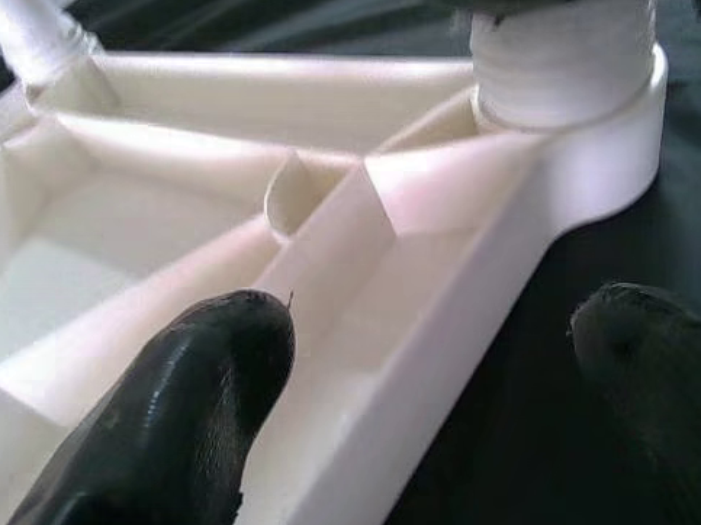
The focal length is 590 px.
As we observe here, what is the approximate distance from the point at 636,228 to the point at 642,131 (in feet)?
0.118

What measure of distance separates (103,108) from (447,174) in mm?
276

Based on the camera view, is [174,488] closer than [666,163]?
Yes

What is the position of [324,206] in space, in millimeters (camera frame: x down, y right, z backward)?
(-18, -9, -196)

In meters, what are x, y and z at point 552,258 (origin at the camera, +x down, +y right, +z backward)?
(-0.001, 0.072, -0.207)

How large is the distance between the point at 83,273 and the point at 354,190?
0.530ft

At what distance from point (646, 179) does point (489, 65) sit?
7.3 cm

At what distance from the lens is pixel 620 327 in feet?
0.273

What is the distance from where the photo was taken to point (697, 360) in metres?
0.070

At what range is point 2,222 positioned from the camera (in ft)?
1.066

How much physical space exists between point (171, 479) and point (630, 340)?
6.3 centimetres

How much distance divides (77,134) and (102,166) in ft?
0.078

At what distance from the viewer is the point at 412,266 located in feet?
0.681

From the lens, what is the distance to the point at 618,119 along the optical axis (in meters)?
0.179

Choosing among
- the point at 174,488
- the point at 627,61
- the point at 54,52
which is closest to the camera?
the point at 174,488

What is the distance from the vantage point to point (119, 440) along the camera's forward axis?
0.061 m

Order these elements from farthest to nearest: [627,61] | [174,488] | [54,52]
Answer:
[54,52]
[627,61]
[174,488]

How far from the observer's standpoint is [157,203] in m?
0.314

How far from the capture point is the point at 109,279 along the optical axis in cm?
27.8

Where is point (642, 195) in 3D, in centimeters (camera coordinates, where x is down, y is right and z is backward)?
(-2.5, 10.8, -21.2)

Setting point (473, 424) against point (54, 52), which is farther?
point (54, 52)

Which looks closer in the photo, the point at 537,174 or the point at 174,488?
the point at 174,488

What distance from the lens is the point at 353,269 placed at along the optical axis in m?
0.207
